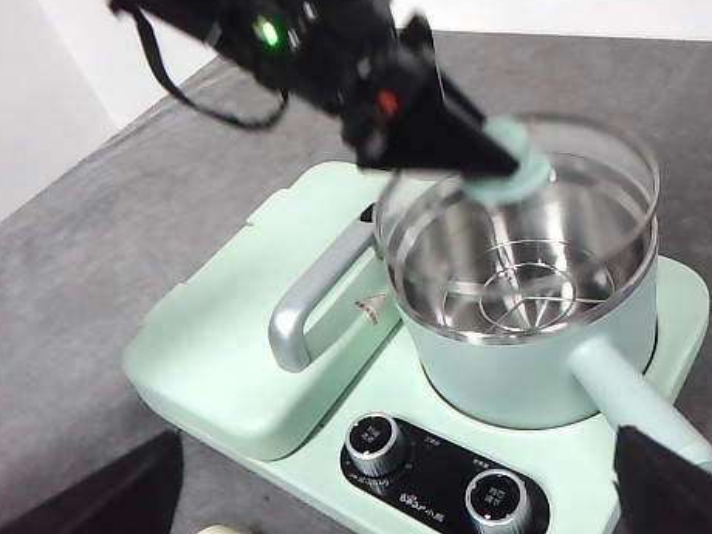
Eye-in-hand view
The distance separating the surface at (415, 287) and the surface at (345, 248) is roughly 9 centimetres.
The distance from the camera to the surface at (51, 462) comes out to 58 centimetres.
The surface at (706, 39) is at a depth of 73 centimetres.
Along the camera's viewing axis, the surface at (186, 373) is 48 centimetres out.
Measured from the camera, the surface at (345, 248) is 46 centimetres away.
